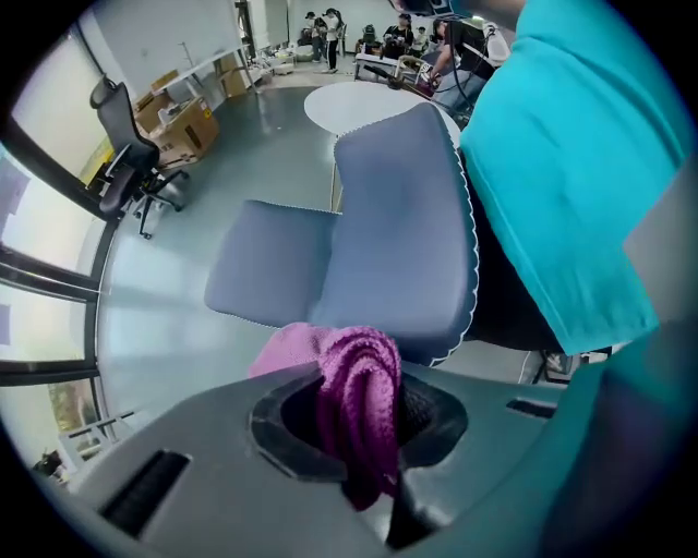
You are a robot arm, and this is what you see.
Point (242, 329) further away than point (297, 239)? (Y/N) Y
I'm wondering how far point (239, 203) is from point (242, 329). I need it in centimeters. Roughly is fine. That's roughly 84 centimetres.
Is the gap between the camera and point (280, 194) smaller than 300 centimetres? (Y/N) Y
